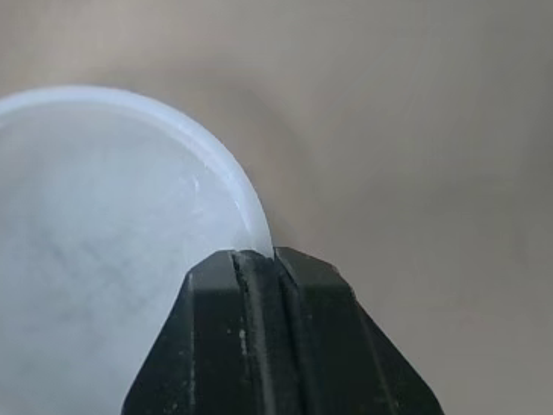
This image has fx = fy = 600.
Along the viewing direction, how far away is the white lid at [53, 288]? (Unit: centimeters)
Roughly 10.2 cm.
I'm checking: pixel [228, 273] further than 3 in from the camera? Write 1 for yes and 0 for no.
1
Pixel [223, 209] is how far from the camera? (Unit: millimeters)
Roughly 101 mm.
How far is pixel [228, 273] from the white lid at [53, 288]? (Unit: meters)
Roughly 0.035 m.
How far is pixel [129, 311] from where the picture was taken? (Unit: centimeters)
Roughly 10.3 cm.
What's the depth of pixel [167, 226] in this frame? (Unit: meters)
Roughly 0.103 m.
